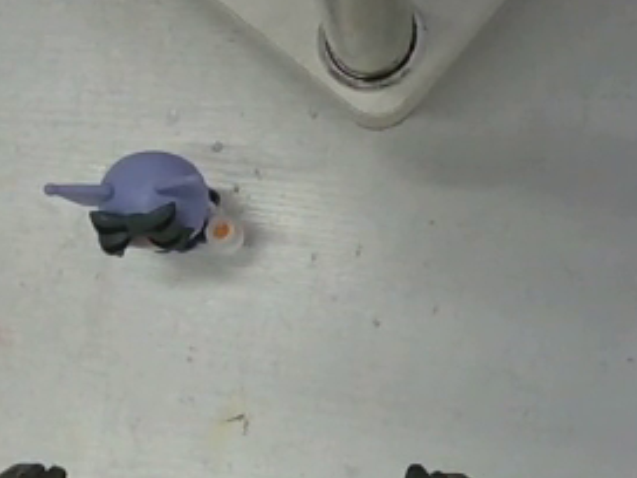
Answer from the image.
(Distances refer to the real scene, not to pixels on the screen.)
**Give an estimate of the distance between the spot at (251, 287) and the spot at (495, 289).**
Approx. 8.7 cm.

**What's the distance between the spot at (502, 123) and the spot at (80, 436)?**
Approx. 19.3 cm.

**The spot at (495, 289) is how far from the camera?**
Approx. 32.9 cm.

**How far away from the viewer does the spot at (502, 123) sit?**
Approx. 33.6 cm.

